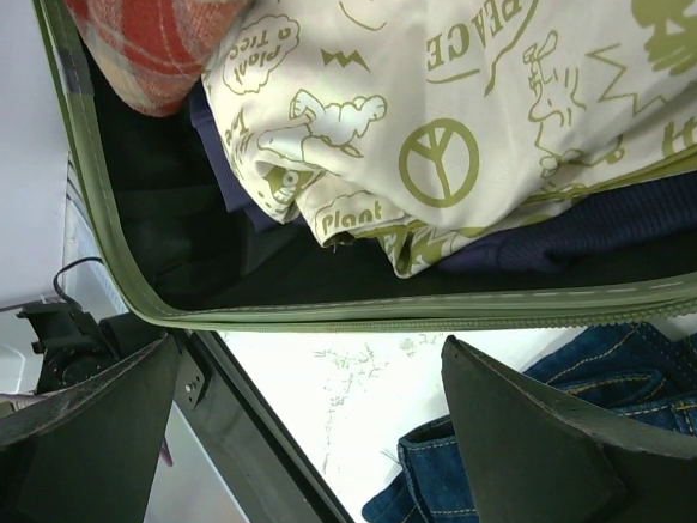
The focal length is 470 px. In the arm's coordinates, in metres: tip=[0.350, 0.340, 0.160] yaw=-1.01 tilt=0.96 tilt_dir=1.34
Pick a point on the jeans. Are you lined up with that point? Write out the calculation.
Jeans: at (625, 369)
Where the gripper would land, going straight down: (371, 326)
Gap right in the picture ≈ 0.066 m
Gap up in the picture ≈ -0.027 m
Picture right, in the arm's axes = (cos(yaw), sin(yaw)) = (cos(-1.01), sin(-1.01)) = (0.532, -0.847)
Picture up, in the arm's axes = (-sin(yaw), cos(yaw)) = (0.847, 0.532)
Move = gap right · picture right + gap up · picture up = 0.066 · (0.532, -0.847) + (-0.027) · (0.847, 0.532) = (0.012, -0.070) m
Target = tip + move = (0.350, 0.340) + (0.012, -0.070) = (0.362, 0.270) m
Distance to move = √(0.012² + (-0.070)²) = 0.071 m
Lined up (within 0.02 m)? 0.071 ≥ 0.02, so no
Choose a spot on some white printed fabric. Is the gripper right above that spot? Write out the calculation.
White printed fabric: at (420, 123)
Where the gripper would land, going straight down: (371, 326)
Gap right in the picture ≈ 0.002 m
Gap up in the picture ≈ 0.072 m
Picture right, in the arm's axes = (cos(yaw), sin(yaw)) = (cos(-1.01), sin(-1.01)) = (0.532, -0.847)
Picture up, in the arm's axes = (-sin(yaw), cos(yaw)) = (0.847, 0.532)
Move = gap right · picture right + gap up · picture up = 0.002 · (0.532, -0.847) + 0.072 · (0.847, 0.532) = (0.062, 0.037) m
Target = tip + move = (0.350, 0.340) + (0.062, 0.037) = (0.412, 0.377) m
Distance to move = √(0.062² + 0.037²) = 0.072 m
Lined up (within 0.02 m)? 0.072 ≥ 0.02, so no
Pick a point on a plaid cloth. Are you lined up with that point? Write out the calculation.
Plaid cloth: at (152, 44)
Where the gripper would land, going straight down: (371, 326)
Gap right in the picture ≈ -0.143 m
Gap up in the picture ≈ 0.119 m
Picture right, in the arm's axes = (cos(yaw), sin(yaw)) = (cos(-1.01), sin(-1.01)) = (0.532, -0.847)
Picture up, in the arm's axes = (-sin(yaw), cos(yaw)) = (0.847, 0.532)
Move = gap right · picture right + gap up · picture up = -0.143 · (0.532, -0.847) + 0.119 · (0.847, 0.532) = (0.025, 0.184) m
Target = tip + move = (0.350, 0.340) + (0.025, 0.184) = (0.375, 0.524) m
Distance to move = √(0.025² + 0.184²) = 0.186 m
Lined up (within 0.02 m)? 0.186 ≥ 0.02, so no
